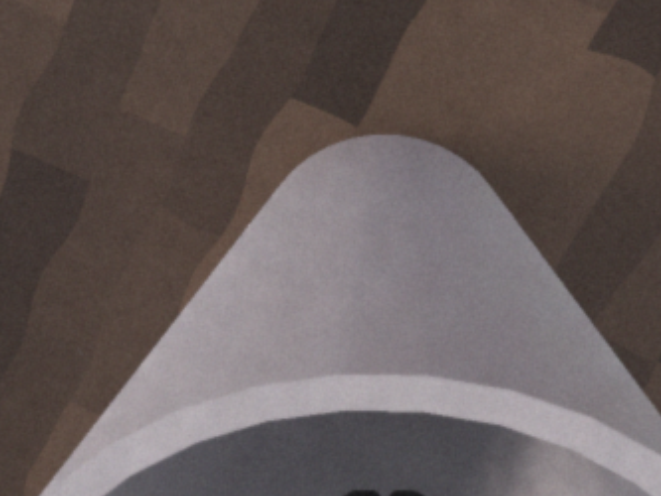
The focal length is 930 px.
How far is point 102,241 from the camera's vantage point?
7.37 inches

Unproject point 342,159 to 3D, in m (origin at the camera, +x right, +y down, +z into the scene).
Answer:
(0.002, -0.015, 0.155)

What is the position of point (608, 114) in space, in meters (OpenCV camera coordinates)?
(0.052, -0.025, 0.172)

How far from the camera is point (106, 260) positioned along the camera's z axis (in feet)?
0.619

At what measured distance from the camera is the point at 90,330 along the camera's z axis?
0.195m

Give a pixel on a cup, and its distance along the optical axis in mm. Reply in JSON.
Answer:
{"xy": [382, 330], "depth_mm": 77}

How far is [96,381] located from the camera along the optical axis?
19.9 centimetres

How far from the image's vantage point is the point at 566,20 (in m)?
0.166

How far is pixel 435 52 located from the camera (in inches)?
6.67

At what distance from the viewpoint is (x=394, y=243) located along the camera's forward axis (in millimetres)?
102

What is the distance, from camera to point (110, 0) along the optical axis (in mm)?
170
